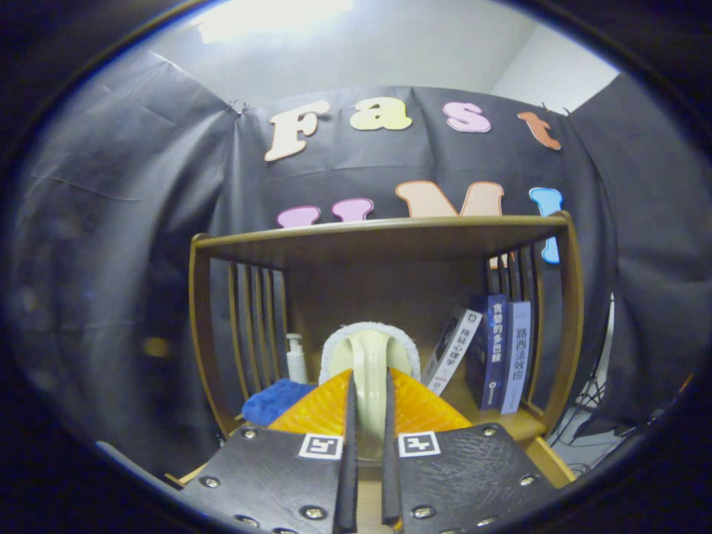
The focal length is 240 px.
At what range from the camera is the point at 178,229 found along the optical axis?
2.019 ft

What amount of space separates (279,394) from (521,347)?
1.464 ft

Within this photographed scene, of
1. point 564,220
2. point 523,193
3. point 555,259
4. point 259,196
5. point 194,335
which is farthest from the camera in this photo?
point 259,196

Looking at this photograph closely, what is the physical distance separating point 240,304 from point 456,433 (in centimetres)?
49.0

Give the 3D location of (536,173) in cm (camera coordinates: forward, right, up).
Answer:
(65.5, 66.1, 41.3)

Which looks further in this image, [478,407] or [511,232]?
[478,407]

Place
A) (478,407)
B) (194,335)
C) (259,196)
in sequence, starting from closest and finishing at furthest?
(194,335) < (478,407) < (259,196)

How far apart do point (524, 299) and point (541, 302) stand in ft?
0.117

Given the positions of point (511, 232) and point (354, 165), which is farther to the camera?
point (354, 165)

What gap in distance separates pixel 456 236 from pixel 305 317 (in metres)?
0.458

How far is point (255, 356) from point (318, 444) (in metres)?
0.440

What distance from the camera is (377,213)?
28.38 inches

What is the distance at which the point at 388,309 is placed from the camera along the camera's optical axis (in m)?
0.594

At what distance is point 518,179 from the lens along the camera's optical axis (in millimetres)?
664

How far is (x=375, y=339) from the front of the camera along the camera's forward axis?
0.150 metres

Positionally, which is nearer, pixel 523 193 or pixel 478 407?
pixel 478 407

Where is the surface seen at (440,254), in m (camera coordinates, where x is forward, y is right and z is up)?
(0.492, 0.177, 0.031)

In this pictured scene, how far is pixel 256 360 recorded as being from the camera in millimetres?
432

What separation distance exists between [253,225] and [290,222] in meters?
0.148

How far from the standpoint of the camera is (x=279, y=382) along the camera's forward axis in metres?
0.453

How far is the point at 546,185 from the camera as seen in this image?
640 mm

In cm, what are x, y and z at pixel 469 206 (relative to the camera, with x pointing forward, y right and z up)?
(67.7, 34.7, 22.0)

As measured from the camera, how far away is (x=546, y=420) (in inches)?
8.33
